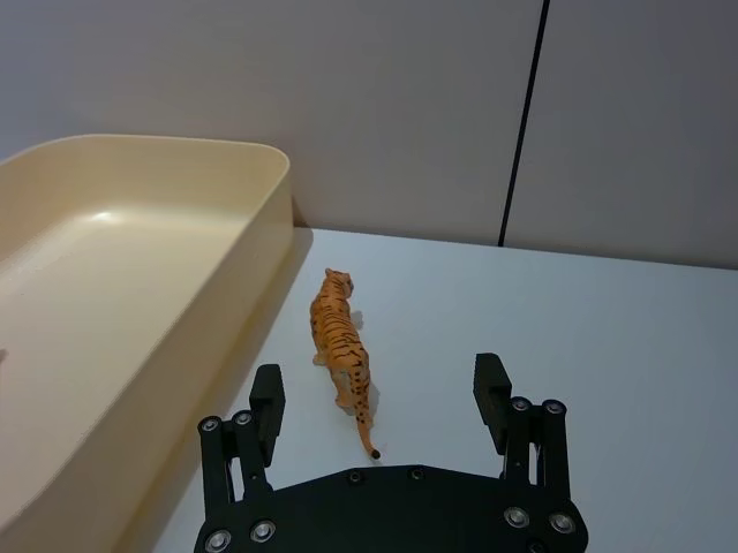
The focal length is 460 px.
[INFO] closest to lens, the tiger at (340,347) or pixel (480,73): tiger at (340,347)
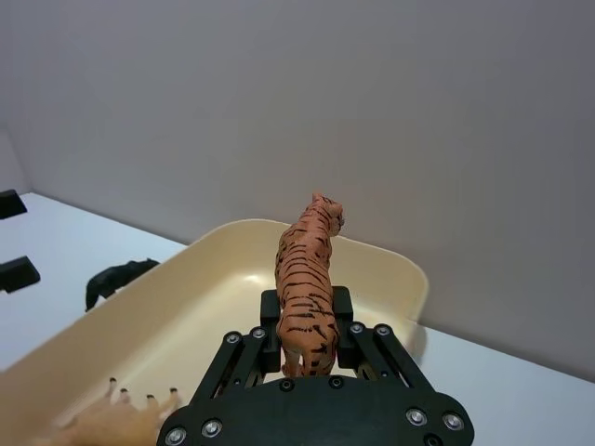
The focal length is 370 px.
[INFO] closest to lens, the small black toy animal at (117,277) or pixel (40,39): small black toy animal at (117,277)
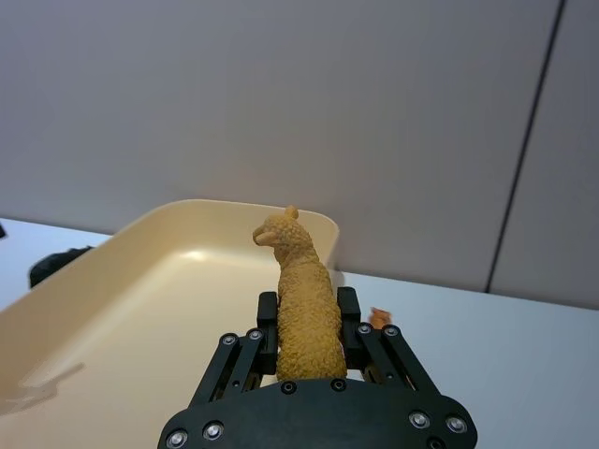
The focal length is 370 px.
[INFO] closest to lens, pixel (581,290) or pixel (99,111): pixel (581,290)
